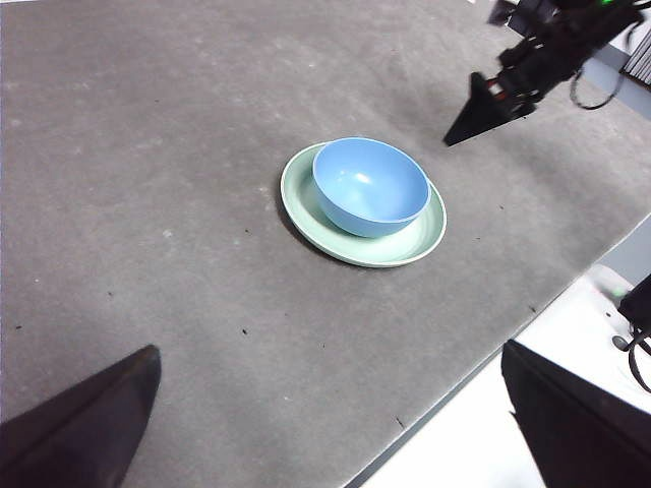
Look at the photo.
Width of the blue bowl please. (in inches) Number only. 5.3
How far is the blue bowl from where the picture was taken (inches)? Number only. 22.4
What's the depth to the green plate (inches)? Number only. 21.1
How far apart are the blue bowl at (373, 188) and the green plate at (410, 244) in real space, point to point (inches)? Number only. 3.4
